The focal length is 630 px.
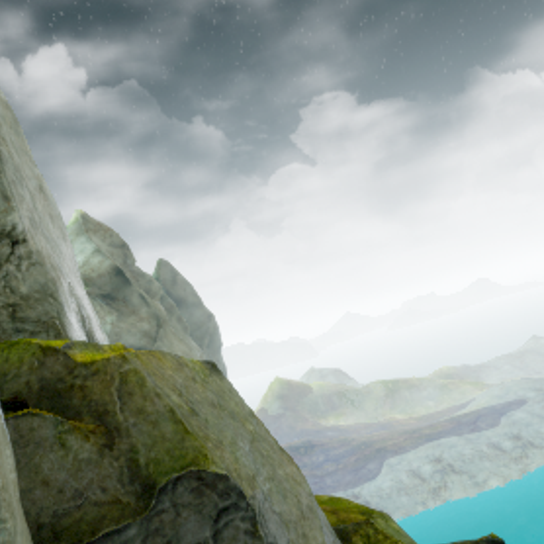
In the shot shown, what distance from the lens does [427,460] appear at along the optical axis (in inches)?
2082

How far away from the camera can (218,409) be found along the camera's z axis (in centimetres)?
1037

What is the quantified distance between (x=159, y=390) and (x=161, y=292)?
189 ft

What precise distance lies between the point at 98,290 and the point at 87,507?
55267 millimetres

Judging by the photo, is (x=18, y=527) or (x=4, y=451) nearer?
(x=18, y=527)

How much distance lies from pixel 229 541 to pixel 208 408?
2.09m

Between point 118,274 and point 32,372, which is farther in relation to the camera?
point 118,274

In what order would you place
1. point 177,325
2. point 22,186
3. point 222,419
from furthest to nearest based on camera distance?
1. point 177,325
2. point 22,186
3. point 222,419

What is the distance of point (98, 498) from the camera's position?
8219 mm

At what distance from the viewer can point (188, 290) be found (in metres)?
74.4

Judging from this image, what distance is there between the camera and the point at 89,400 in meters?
9.18

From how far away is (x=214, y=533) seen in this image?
868 cm

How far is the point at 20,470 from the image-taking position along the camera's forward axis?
8002 millimetres

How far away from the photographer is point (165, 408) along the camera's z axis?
9.24 metres

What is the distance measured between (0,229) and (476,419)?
55477 millimetres

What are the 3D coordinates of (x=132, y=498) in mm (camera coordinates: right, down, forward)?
(-1676, 2832, 8344)

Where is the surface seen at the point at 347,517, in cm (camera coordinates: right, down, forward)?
(163, 503, 1294)

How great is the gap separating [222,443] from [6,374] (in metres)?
3.17

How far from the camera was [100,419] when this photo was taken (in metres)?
8.98

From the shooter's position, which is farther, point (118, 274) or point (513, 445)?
point (118, 274)

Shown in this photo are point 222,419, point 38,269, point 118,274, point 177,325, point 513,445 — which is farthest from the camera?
point 177,325

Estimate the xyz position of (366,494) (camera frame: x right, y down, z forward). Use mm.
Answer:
(8109, 18184, 51460)

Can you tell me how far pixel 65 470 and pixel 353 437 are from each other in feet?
208
